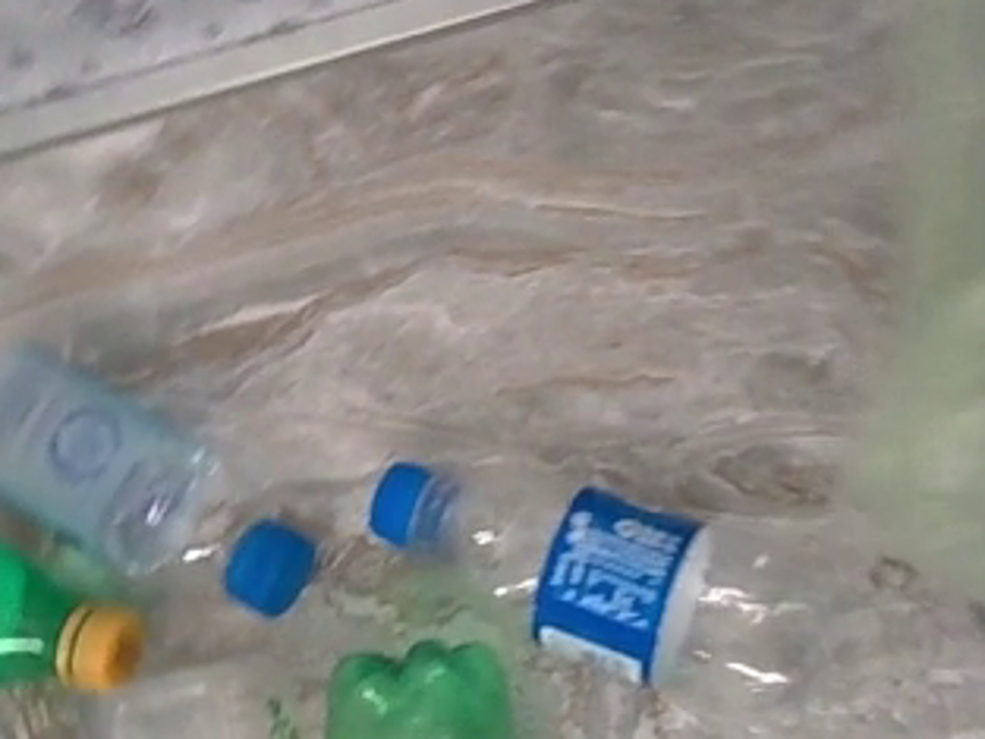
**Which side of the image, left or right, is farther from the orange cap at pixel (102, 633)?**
right

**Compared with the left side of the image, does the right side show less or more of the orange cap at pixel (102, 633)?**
less

